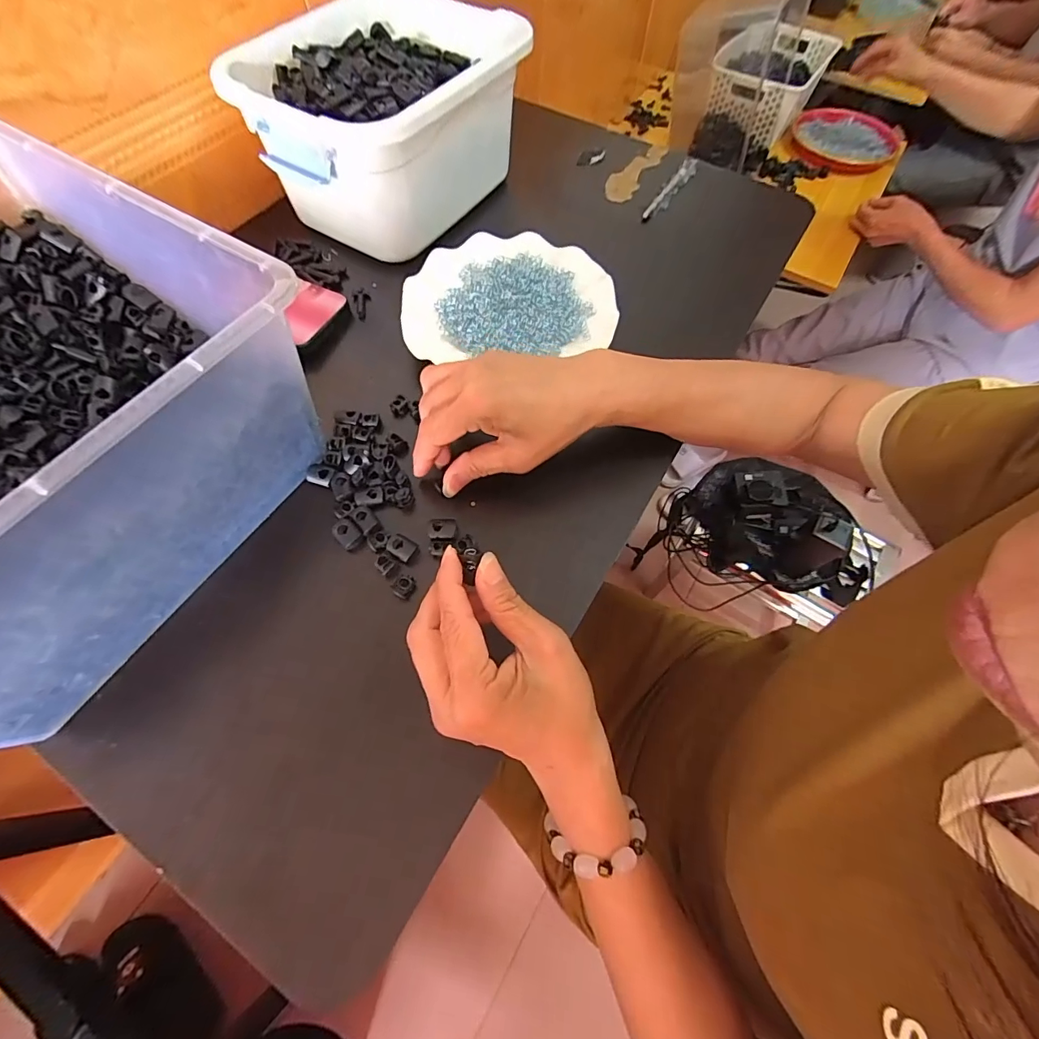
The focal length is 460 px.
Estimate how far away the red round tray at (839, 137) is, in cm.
96.3
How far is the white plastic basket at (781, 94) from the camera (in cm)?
97.1
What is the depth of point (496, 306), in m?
0.408
